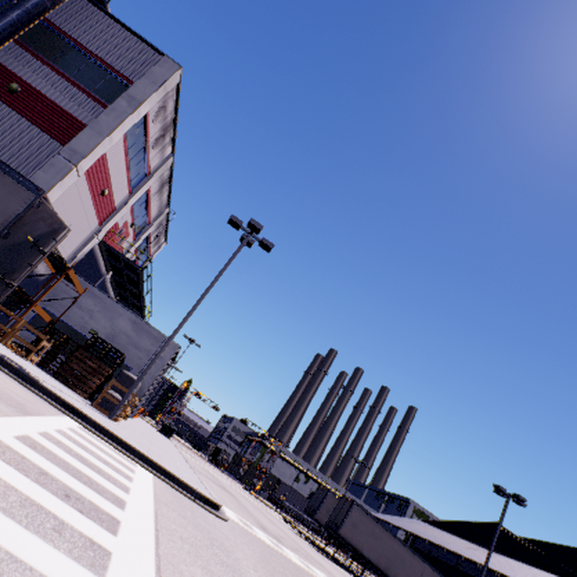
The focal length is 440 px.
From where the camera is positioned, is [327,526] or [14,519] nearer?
[14,519]

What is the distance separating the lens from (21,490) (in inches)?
173

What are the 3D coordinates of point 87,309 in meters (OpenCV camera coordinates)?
(-11.56, 1.15, 25.25)

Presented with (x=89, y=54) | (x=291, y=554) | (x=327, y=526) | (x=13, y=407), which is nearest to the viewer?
(x=13, y=407)

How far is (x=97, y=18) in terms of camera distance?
21.3 metres

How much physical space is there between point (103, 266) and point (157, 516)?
2753 centimetres

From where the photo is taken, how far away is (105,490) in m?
6.79

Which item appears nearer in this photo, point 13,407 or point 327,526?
point 13,407

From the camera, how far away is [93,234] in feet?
86.0

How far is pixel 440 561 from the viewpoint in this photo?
46356 mm

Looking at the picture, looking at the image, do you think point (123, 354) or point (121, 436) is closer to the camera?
point (121, 436)

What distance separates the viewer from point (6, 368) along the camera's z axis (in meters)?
12.3

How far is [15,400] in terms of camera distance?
357 inches

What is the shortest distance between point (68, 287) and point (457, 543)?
40.2 metres

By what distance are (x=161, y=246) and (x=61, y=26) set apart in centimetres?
2448

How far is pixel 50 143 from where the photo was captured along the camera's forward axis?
750 inches

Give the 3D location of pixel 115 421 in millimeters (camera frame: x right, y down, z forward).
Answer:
(-6823, 5186, 17419)

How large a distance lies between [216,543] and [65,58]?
21678mm

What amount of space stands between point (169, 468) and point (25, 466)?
9.37 meters

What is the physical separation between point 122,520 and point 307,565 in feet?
46.4

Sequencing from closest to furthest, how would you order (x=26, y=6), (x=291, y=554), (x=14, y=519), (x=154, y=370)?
(x=14, y=519) < (x=291, y=554) < (x=26, y=6) < (x=154, y=370)

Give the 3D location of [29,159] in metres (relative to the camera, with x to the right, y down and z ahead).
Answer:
(-11.11, -5.54, 18.61)

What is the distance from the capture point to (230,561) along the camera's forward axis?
8017mm
